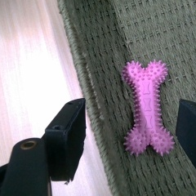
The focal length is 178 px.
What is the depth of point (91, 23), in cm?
27.3
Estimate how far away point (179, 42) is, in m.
0.253
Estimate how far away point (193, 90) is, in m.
0.240
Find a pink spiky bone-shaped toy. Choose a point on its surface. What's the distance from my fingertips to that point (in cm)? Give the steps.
Where the fingertips would meet: at (128, 108), depth ≈ 11.2 cm
Pink spiky bone-shaped toy: at (148, 108), depth ≈ 21.1 cm
Forward = object depth - fingertip depth = 21.1 - 11.2 = 9.9 cm
Right of the fingertips ≈ 3.2 cm
Down from the fingertips ≈ 0.6 cm
Distance = √(forward² + right² + down²) = √(9.9² + 3.2² + 0.6²) = 10.4 cm
